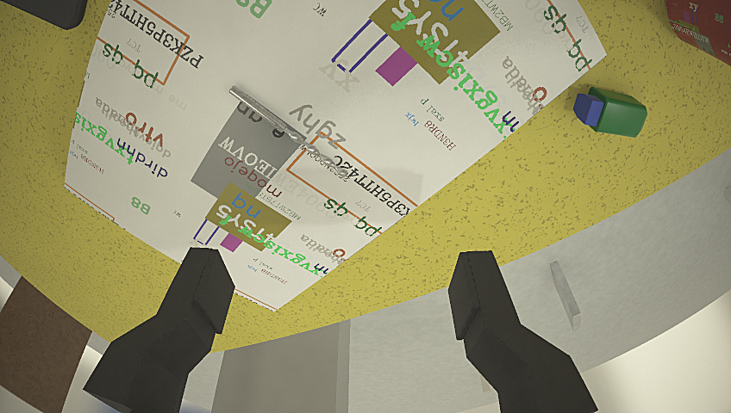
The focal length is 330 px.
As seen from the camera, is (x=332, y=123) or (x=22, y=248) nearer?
(x=332, y=123)

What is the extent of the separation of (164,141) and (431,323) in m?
2.14

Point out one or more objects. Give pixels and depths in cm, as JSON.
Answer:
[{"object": "book", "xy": [330, 89], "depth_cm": 11.6}, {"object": "plug", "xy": [610, 112], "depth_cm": 13.4}]

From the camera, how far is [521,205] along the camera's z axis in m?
0.20

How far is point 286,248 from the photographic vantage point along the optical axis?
6.74 inches

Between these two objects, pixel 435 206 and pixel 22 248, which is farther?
pixel 22 248

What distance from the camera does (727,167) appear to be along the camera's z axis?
1.21 m

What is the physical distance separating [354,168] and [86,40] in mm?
167

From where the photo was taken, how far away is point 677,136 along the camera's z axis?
0.16 metres

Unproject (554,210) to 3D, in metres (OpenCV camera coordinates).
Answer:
(0.129, 0.003, 0.201)

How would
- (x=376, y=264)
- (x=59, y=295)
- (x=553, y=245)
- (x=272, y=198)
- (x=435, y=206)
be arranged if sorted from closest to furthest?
(x=272, y=198) < (x=435, y=206) < (x=376, y=264) < (x=59, y=295) < (x=553, y=245)

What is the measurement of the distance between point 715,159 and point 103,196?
248.6 centimetres

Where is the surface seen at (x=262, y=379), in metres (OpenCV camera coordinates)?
(-0.490, 0.822, 1.382)

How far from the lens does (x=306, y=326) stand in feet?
0.96

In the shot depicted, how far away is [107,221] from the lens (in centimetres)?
20.7

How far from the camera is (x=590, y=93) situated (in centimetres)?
14.4

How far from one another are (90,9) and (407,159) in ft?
0.60

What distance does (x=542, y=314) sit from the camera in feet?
6.79
